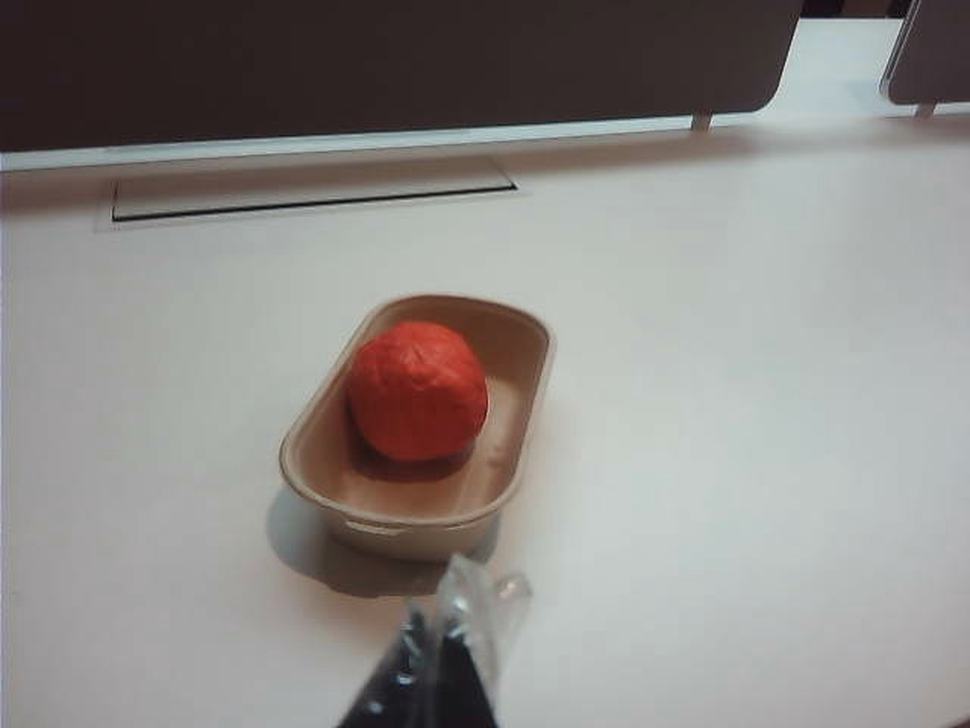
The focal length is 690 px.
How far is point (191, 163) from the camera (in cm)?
71.8
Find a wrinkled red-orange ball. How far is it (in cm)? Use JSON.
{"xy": [416, 382], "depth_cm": 33.6}
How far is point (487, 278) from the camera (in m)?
0.56
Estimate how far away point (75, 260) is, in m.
0.54
